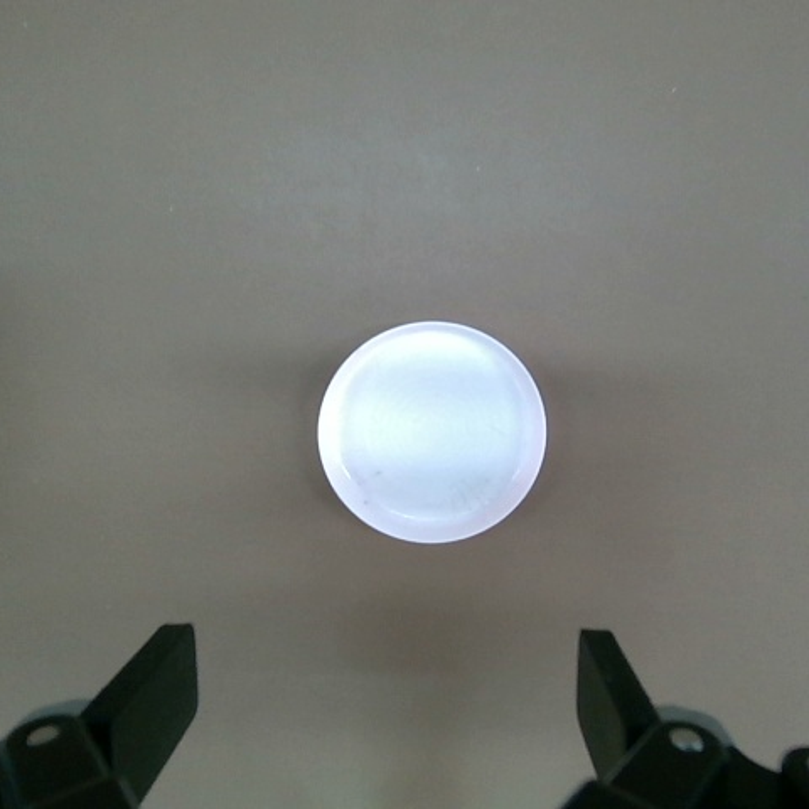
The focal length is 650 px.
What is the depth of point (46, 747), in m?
0.103
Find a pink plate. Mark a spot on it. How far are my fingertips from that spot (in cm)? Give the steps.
Where the fingertips would meet: at (392, 644), depth: about 16.4 cm
Pink plate: at (433, 432), depth: about 54.6 cm
Forward = object depth - fingertip depth = 54.6 - 16.4 = 38.2 cm
Right of the fingertips: about 0.9 cm
Down from the fingertips: about -3.9 cm
Straight-line distance = sqrt(forward^2 + right^2 + down^2) = sqrt(38.2^2 + 0.9^2 + (-3.9)^2) = 38.4 cm
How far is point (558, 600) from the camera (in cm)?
58.1
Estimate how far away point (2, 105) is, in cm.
49.3
